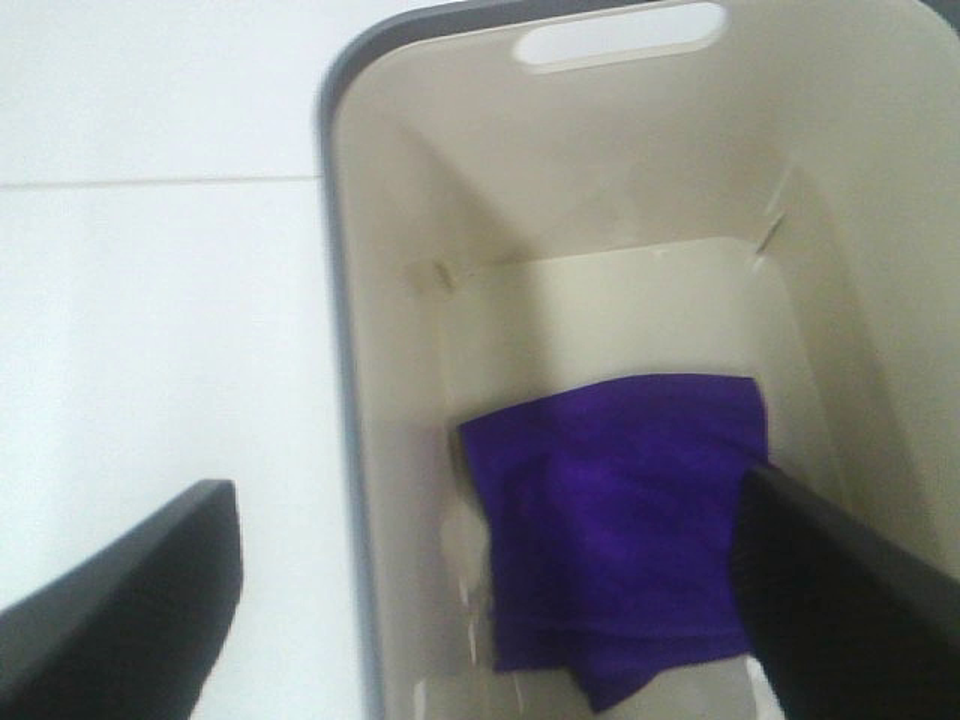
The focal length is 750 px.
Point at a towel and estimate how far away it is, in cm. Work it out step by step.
Location: (608, 480)
Edges: (606, 382), (651, 678)
Apparent size = sqrt((651 - 606)^2 + (678 - 382)^2) = 299 px
Actual size: about 15.2 cm
Depth = focal length * actual size / apparent size = 750 * 15.2 / 299 = 38.1 cm
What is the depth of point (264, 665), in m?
0.395
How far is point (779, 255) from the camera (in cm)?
43.7
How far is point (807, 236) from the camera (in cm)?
39.7
